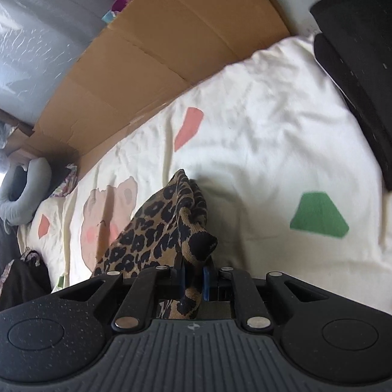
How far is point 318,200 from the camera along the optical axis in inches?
7.55

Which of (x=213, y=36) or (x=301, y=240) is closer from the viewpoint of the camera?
(x=301, y=240)

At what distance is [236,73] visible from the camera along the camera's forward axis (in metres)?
0.32

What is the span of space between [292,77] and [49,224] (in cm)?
70.9

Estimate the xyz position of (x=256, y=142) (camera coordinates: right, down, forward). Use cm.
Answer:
(7.2, -6.4, 26.1)

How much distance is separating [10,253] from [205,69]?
33.90 inches

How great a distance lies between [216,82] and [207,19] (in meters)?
0.11

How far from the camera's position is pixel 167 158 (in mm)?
362

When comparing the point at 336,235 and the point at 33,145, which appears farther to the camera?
the point at 33,145

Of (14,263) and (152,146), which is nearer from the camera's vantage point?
(152,146)

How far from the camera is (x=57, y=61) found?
0.41 m

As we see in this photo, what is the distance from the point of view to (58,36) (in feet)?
1.17

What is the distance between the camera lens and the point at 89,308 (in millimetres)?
59

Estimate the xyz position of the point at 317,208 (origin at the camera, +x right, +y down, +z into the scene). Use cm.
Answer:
(11.3, 1.0, 19.0)

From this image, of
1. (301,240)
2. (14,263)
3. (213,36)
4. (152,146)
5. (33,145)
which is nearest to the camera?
(301,240)

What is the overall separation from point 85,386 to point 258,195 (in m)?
0.23

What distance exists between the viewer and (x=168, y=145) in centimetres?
37.4

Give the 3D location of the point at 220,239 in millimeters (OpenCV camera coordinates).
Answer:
(27, 48, 244)

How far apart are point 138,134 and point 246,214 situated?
12.73 inches

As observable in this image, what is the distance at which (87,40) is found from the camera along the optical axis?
399mm

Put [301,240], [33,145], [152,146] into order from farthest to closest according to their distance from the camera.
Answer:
[33,145], [152,146], [301,240]

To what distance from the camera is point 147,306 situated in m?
0.06

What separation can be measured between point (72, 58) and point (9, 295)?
2.214 feet
